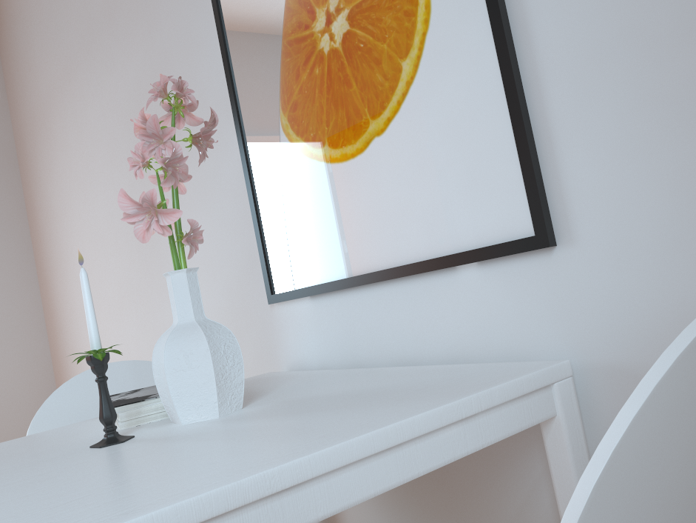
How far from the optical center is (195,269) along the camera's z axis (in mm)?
1064

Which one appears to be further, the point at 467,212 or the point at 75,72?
the point at 75,72

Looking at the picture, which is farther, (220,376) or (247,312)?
(247,312)

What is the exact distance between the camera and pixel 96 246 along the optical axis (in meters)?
2.58

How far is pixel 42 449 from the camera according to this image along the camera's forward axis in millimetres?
1032

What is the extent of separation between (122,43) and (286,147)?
1.02 meters

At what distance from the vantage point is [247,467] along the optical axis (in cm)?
65

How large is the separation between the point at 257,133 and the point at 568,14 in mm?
812

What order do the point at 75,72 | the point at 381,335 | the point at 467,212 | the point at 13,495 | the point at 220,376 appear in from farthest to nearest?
the point at 75,72
the point at 381,335
the point at 467,212
the point at 220,376
the point at 13,495

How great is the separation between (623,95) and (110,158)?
75.5 inches

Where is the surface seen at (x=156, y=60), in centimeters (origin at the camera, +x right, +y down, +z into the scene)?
(-57, -60, 194)

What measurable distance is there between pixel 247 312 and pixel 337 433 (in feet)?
3.29

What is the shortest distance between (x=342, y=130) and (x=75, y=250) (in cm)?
191

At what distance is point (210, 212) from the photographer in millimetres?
1792

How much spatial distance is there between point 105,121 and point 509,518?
75.8 inches

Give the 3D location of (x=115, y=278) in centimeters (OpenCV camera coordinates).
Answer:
(-88, 6, 245)

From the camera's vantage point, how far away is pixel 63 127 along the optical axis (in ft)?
8.93

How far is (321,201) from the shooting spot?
138 cm

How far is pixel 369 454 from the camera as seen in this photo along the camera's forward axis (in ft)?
2.31

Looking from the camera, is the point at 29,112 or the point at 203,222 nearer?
the point at 203,222

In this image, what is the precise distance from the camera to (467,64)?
1040 millimetres

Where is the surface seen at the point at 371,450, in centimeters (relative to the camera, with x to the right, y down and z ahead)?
(3, 20, 71)

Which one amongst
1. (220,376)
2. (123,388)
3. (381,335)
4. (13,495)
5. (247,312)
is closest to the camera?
(13,495)
